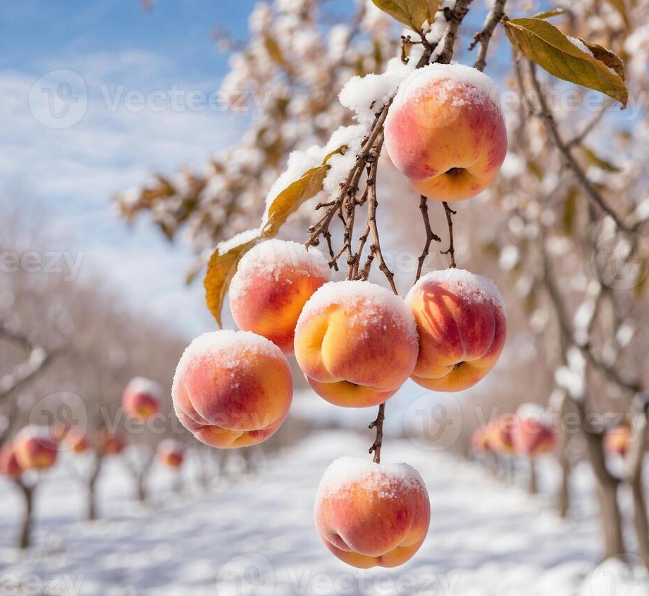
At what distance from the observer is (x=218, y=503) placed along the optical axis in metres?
12.8

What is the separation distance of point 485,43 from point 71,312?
1522cm

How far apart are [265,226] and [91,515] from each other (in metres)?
11.3

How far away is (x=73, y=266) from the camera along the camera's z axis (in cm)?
1219

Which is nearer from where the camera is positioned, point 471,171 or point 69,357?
point 471,171

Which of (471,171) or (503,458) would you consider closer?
(471,171)

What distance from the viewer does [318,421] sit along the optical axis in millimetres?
51556

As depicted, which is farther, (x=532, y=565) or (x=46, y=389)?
(x=46, y=389)

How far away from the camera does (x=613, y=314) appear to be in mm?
4521

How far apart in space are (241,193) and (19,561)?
7.10 m

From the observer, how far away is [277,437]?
951 inches

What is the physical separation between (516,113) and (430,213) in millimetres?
2593

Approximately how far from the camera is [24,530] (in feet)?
27.6

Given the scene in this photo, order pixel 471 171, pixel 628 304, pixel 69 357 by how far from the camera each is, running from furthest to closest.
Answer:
pixel 69 357 > pixel 628 304 > pixel 471 171

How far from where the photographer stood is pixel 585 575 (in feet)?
13.7

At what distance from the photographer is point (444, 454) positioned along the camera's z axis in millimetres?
22994

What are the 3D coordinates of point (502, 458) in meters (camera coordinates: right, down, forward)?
(4.32, 3.91, 14.90)

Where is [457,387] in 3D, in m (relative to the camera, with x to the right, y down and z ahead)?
(0.17, 0.12, 0.80)

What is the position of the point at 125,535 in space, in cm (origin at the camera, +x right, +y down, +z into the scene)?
(-308, 369, 968)

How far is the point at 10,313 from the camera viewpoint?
42.0 ft

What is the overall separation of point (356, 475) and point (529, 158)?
2.97m

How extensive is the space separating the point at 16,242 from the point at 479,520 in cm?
1251

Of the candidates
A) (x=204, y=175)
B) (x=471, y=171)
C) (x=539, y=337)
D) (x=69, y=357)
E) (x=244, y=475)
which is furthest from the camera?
(x=244, y=475)
